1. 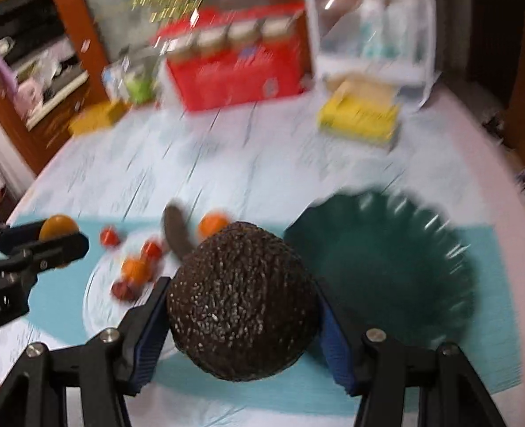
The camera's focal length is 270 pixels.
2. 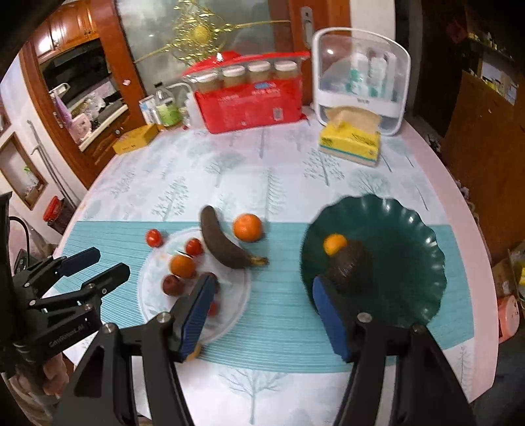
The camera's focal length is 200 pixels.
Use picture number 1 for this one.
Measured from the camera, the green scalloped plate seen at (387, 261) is 0.293 m away.
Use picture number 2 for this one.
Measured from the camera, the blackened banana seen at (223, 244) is 0.289 m away.
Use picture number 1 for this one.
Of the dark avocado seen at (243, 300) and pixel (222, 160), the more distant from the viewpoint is pixel (222, 160).
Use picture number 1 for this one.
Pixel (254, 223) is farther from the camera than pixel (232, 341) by 0.289 m.
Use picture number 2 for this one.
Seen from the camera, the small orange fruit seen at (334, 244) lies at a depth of 0.262 m.
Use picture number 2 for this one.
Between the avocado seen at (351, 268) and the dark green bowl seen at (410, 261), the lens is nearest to the avocado.
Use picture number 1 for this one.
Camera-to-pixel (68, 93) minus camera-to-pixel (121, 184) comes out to 0.822 m.
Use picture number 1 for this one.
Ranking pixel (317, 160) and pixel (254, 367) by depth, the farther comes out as pixel (317, 160).
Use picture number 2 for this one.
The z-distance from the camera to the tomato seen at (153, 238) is 0.322 m.
